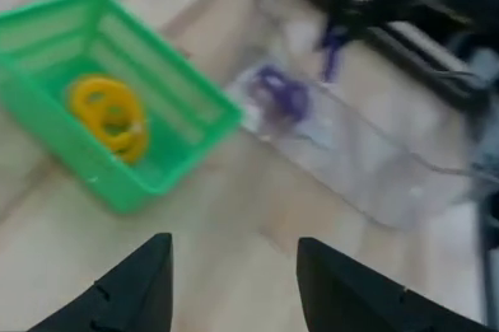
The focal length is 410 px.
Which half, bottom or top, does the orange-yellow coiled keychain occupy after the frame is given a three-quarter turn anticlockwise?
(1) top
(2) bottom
1
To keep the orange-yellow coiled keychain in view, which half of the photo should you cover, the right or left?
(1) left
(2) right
2
